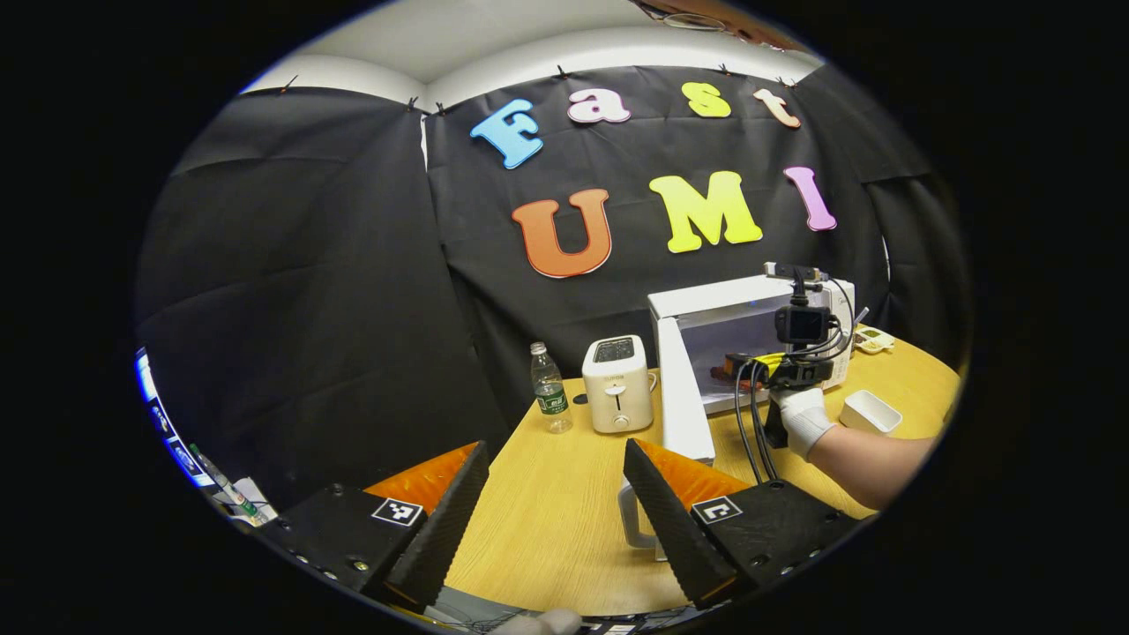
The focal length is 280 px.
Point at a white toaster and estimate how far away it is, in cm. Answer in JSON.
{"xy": [617, 384], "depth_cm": 46.2}
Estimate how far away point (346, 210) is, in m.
0.530
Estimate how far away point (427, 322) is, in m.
0.723
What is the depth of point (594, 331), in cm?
84.0
